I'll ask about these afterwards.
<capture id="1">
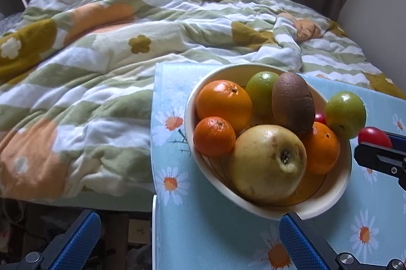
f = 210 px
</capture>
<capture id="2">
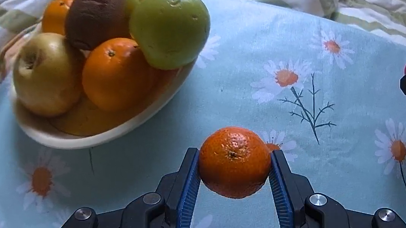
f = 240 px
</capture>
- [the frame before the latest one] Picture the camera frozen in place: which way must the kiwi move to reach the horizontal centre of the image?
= left
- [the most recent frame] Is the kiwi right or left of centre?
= left
